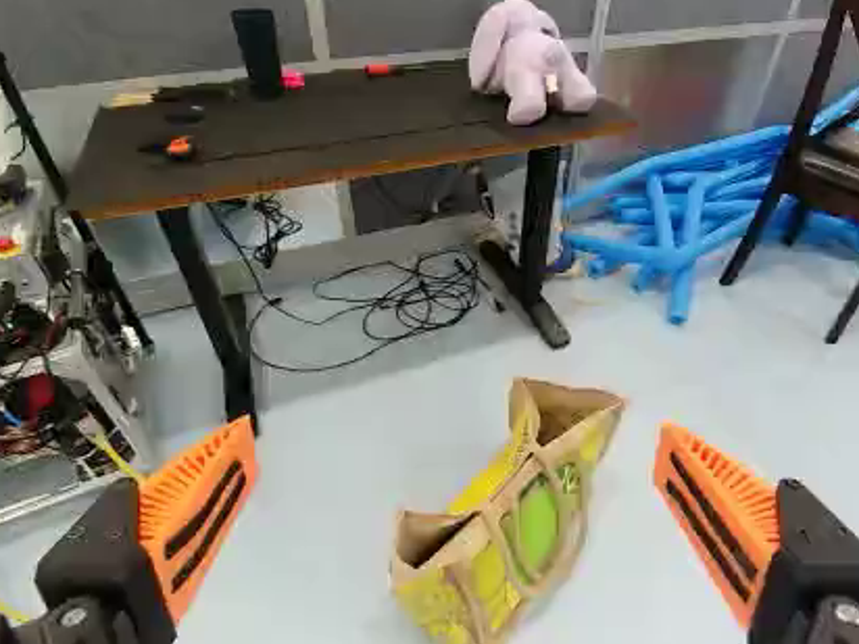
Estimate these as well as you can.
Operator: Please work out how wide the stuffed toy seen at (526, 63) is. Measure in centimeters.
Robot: Around 20.6cm, I'd say.
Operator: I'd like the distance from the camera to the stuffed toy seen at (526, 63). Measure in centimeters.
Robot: 98.3cm.
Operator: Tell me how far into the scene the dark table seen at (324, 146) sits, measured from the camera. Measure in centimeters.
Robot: That's 91.4cm.
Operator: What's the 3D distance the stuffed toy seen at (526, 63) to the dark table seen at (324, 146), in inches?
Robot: Looks like 17.1in.
